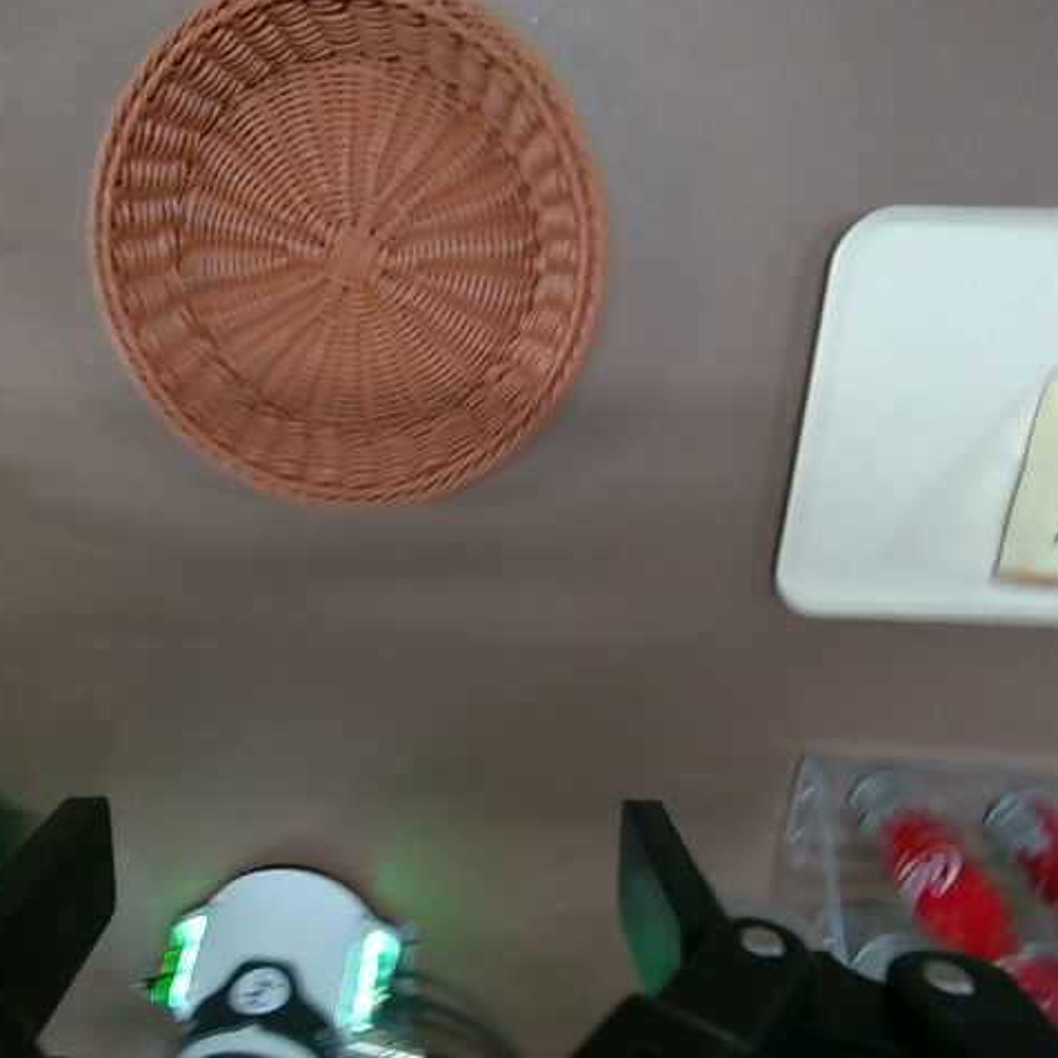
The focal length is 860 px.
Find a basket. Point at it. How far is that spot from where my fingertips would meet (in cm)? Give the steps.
Where the fingertips would meet: pixel (373, 812), depth: about 16.3 cm
Basket: pixel (350, 241), depth: about 52.2 cm
Ahead = object depth - fingertip depth = 52.2 - 16.3 = 35.9 cm
Right of the fingertips: about -4.1 cm
Down from the fingertips: about -23.1 cm
Total distance = sqrt(ahead^2 + right^2 + down^2) = sqrt(35.9^2 + (-4.1)^2 + (-23.1)^2) = 42.9 cm
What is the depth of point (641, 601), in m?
0.613
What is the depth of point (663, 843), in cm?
12.8
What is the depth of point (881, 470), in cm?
56.7
